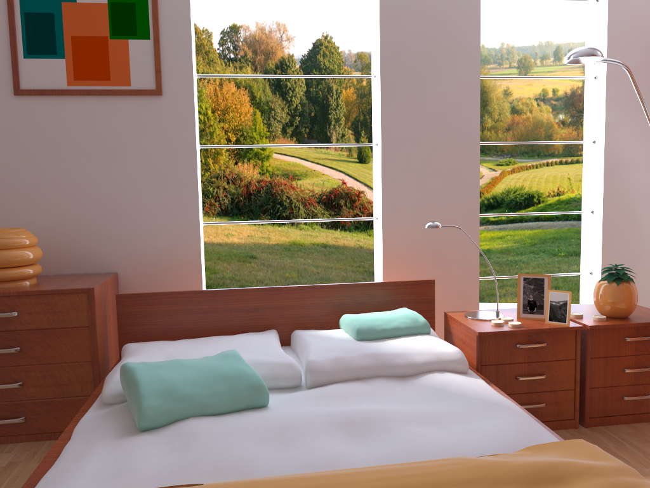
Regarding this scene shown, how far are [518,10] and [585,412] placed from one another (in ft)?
11.7

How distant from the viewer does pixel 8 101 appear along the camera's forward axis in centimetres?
252

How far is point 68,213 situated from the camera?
8.55ft

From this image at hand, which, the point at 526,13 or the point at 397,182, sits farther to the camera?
the point at 526,13

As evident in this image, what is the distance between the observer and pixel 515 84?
472 centimetres

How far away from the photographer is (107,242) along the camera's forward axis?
264 centimetres

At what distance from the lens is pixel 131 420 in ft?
5.55

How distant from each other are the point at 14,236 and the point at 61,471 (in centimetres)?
125

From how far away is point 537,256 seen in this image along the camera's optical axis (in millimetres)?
4821

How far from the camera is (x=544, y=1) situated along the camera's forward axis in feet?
15.1

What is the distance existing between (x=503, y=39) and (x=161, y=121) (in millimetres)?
3261

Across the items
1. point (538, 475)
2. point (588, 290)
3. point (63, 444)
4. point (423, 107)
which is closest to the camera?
point (538, 475)

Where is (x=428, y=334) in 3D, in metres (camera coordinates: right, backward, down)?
(0.42, -2.25, 0.36)

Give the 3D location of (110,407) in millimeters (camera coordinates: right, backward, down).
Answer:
(-692, -1818, 528)

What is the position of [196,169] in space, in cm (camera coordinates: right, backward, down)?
(-61, -267, -35)

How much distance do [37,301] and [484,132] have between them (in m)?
3.76

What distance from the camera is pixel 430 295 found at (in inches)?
103

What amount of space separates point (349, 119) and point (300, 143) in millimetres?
466

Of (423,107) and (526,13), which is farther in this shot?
(526,13)

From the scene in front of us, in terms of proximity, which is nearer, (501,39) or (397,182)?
(397,182)

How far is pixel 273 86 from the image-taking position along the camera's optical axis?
4.71m

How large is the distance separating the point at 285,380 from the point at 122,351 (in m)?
0.73

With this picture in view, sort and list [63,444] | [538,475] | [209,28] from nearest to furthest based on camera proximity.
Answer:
[538,475] < [63,444] < [209,28]
